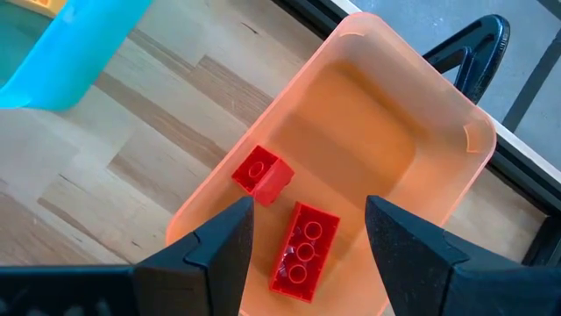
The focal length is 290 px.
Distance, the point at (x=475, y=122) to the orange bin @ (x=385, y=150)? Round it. Approximately 7 centimeters.
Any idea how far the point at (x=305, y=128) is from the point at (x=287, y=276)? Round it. Approximately 11 centimeters.
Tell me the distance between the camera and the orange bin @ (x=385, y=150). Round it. Approximately 24 centimeters.
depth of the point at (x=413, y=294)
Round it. Approximately 7 centimeters.
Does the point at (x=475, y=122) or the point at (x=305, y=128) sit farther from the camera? The point at (x=305, y=128).
